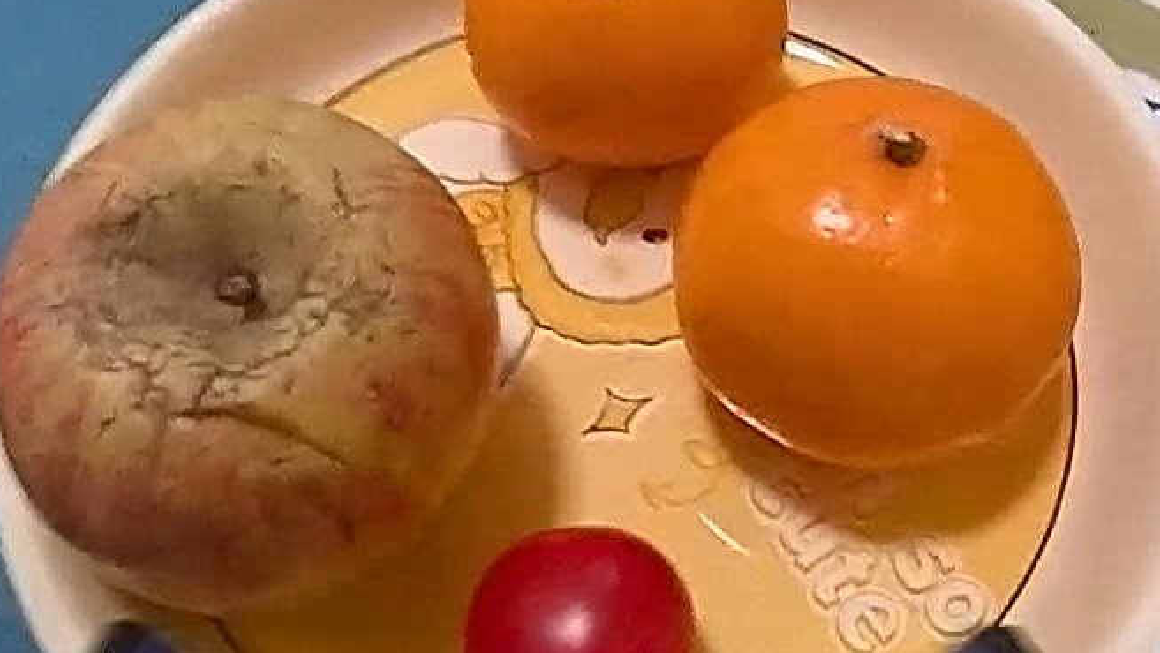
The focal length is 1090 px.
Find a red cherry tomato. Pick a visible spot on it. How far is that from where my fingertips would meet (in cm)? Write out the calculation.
Where the fingertips would meet: pixel (563, 651), depth: about 12.9 cm
Red cherry tomato: pixel (576, 629), depth: about 12.7 cm
Forward = object depth - fingertip depth = 12.7 - 12.9 = -0.2 cm
Right of the fingertips: about 0.2 cm
Down from the fingertips: about -0.3 cm
Straight-line distance = sqrt(forward^2 + right^2 + down^2) = sqrt((-0.2)^2 + 0.2^2 + (-0.3)^2) = 0.4 cm
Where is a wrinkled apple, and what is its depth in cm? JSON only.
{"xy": [244, 318], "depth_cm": 12.2}
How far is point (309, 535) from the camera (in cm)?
12.2
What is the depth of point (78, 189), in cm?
12.9
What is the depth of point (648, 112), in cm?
17.5
